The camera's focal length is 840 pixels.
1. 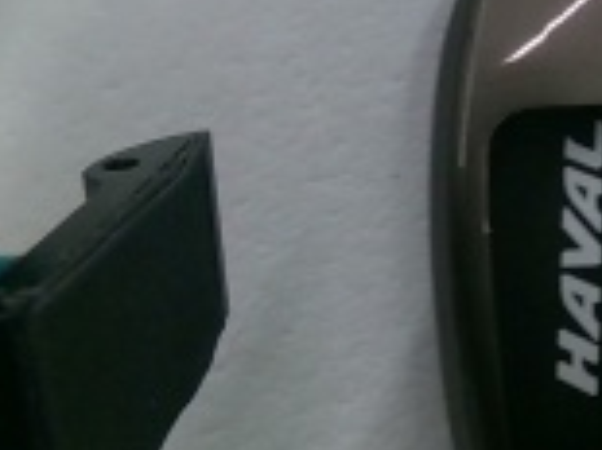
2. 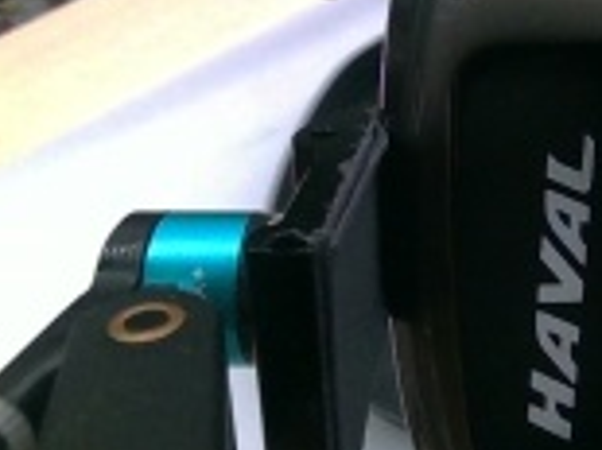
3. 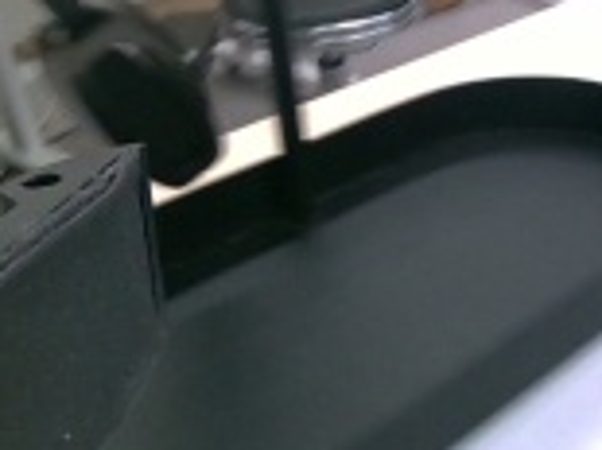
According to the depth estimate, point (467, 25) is 229.7 cm from the camera.
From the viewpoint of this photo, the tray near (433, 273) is 33.5 cm away.
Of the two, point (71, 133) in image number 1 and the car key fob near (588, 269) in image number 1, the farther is point (71, 133) in image number 1.
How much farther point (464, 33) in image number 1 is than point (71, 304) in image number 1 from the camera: 3.6 cm.
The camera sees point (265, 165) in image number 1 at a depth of 13.2 cm.
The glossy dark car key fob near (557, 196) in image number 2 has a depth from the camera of 8.0 cm.
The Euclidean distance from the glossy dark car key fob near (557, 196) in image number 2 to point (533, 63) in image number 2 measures 1.3 cm.
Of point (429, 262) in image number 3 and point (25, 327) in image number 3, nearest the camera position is point (25, 327) in image number 3.
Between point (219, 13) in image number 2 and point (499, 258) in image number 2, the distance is 32.7 cm.
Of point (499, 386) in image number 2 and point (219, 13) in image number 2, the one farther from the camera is point (219, 13) in image number 2.
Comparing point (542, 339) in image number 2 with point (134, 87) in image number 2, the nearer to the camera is point (542, 339) in image number 2.
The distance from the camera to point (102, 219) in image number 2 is 34.3 cm.
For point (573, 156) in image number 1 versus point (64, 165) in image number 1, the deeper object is point (64, 165) in image number 1.
